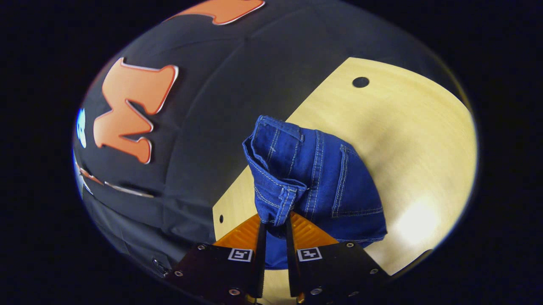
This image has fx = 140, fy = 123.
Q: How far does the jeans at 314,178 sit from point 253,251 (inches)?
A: About 4.5 in.
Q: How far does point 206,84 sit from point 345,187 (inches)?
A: About 14.2 in.
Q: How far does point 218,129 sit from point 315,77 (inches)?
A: About 14.1 in.
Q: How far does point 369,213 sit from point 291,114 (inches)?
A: About 15.6 in.
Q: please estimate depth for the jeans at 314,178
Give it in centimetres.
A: About 15.4 cm.
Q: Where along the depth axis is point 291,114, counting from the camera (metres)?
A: About 0.436 m.
